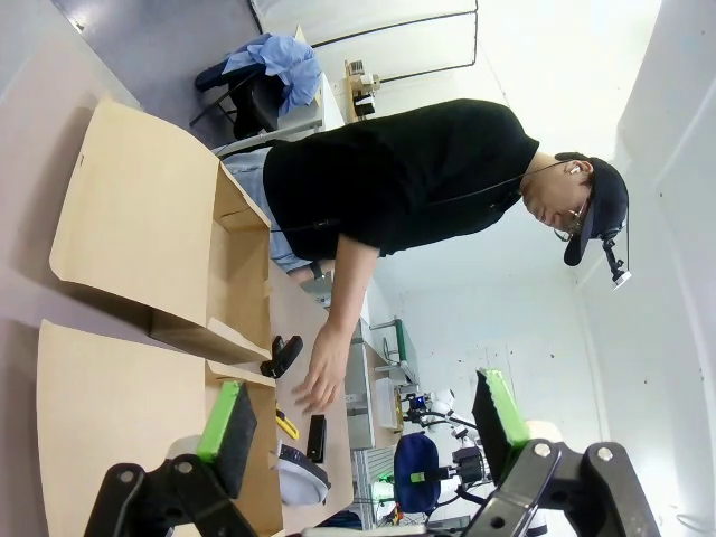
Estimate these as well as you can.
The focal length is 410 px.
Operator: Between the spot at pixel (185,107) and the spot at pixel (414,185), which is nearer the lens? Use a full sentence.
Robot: The spot at pixel (414,185) and the spot at pixel (185,107) differ in depth, and the closer of them is the spot at pixel (414,185).
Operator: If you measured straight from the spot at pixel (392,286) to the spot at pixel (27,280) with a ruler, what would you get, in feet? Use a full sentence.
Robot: The segment joining the spot at pixel (392,286) and the spot at pixel (27,280) has a length of 13.4 feet.
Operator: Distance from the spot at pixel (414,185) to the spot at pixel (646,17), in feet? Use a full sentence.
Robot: The estimated distance from the spot at pixel (414,185) to the spot at pixel (646,17) is 10.5 feet.
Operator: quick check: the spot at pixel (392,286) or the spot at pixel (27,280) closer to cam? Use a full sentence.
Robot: Of the spot at pixel (392,286) and the spot at pixel (27,280), the shallower in depth is the spot at pixel (27,280).
